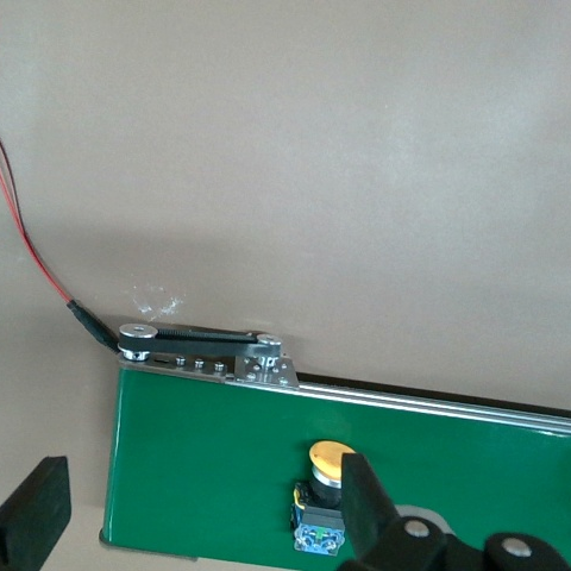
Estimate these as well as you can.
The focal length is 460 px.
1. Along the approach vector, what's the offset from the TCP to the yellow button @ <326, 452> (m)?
0.166 m.
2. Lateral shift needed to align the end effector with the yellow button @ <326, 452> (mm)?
Right: 75 mm.
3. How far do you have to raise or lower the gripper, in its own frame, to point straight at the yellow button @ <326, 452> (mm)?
Down: 71 mm.
